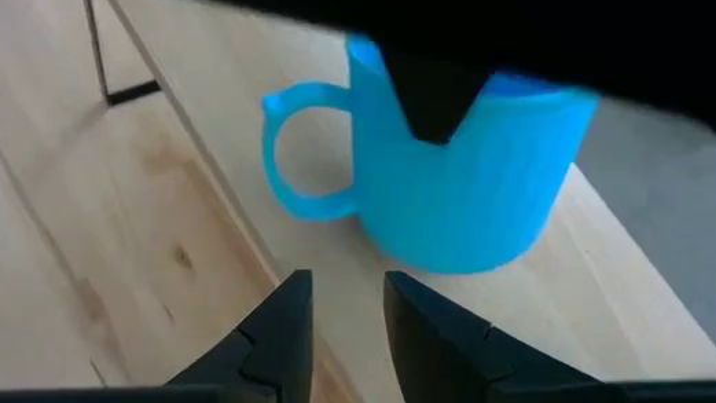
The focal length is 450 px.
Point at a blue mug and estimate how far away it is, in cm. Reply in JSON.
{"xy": [451, 200], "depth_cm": 14.7}
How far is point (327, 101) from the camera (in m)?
0.151
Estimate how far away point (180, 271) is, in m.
0.328
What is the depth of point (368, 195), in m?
0.166
